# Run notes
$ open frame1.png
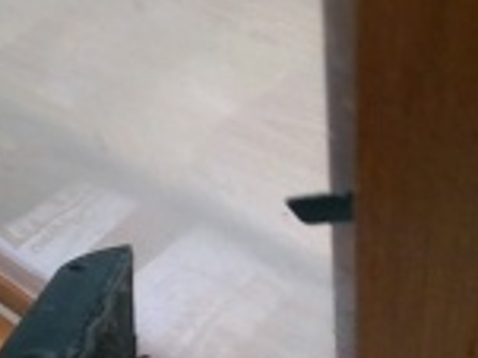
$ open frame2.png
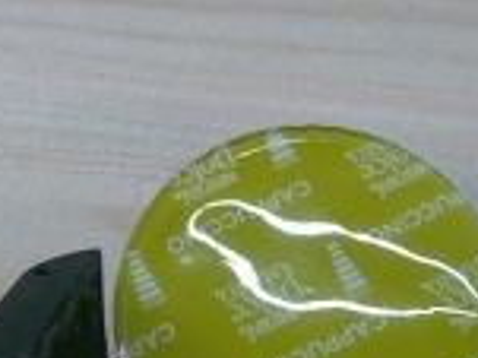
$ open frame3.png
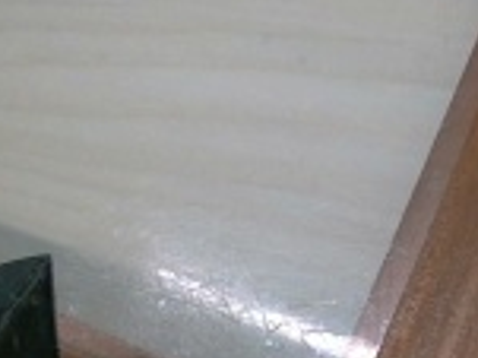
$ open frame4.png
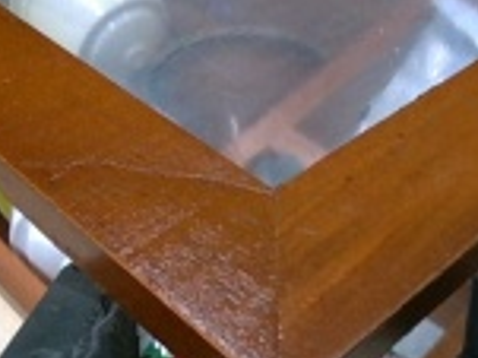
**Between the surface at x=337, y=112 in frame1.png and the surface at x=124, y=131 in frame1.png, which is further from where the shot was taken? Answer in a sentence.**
My answer is the surface at x=124, y=131 in frame1.png.

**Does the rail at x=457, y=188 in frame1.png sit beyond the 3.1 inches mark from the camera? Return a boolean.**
False

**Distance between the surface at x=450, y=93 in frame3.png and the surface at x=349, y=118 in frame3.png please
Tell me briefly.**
About 0.9 inches.

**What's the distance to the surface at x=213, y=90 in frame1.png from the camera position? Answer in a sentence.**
The depth is 2.8 inches.

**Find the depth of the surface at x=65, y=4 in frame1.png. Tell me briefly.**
Approximately 3.1 inches.

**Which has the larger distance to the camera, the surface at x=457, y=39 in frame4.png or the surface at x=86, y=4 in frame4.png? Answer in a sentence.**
The surface at x=86, y=4 in frame4.png sits farther back.

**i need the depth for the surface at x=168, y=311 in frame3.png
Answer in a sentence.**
I'd estimate 6.0 inches.

